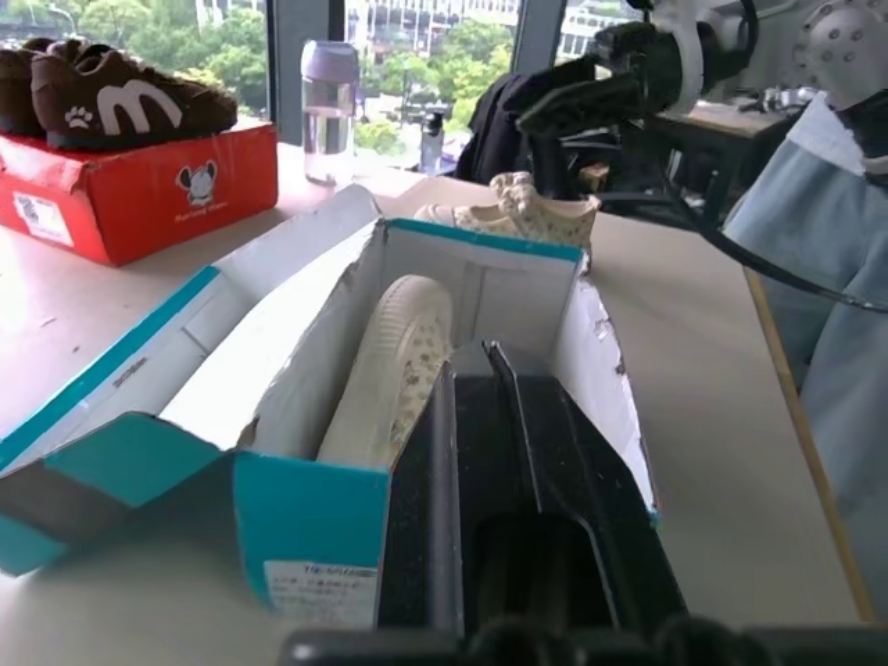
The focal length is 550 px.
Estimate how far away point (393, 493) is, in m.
0.069
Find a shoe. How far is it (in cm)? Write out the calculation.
Pixel: (103, 100)
Opposite edges: (32, 97), (232, 97)
Size in the image = 232 - 32 = 200 px
True size: about 14.3 cm
Depth = focal length * true size / size in the image = 550 * 14.3 / 200 = 39.3 cm
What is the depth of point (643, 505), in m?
0.064
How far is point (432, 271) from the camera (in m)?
0.338
